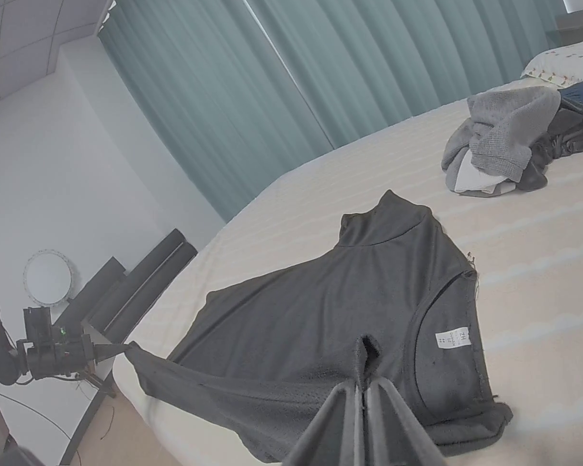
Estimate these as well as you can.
At what distance from the camera does the spot at pixel (291, 124) appear in mm? A rough figure will do. Return JSON. -> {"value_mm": 1798}
How far is the spot at pixel (411, 228) from me, looking through this camera in mm? A rough figure will do. Return JSON. -> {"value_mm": 353}
Could you work out the distance between the spot at pixel (411, 228) and the spot at pixel (291, 124) in mm? A rough figure will do. Return JSON. -> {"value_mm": 1660}
The spot at pixel (171, 351) is how far from the camera in mm? A rough figure will do. Return JSON. -> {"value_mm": 558}
Measure how far the spot at pixel (505, 166) and the spot at pixel (198, 173) are from each other. In mm, please. A rough figure will do. Return JSON. -> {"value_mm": 2732}
Let me know whether the spot at pixel (207, 184) is farther from the camera than 2100 mm. Return JSON. -> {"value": true}
